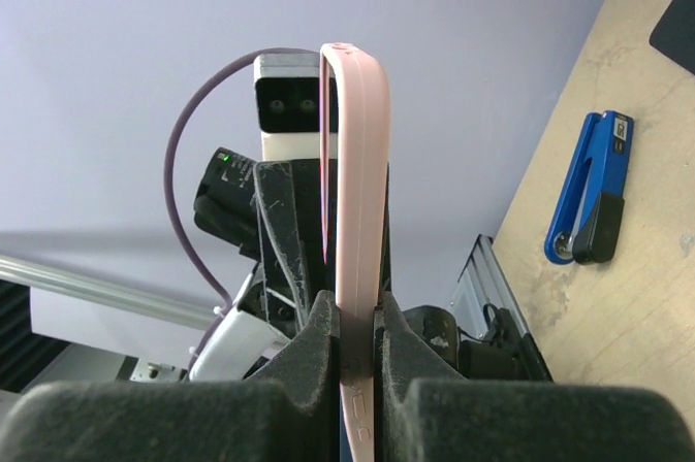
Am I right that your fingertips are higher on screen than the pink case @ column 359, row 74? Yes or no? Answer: No
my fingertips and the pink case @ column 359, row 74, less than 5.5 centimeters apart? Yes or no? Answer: No
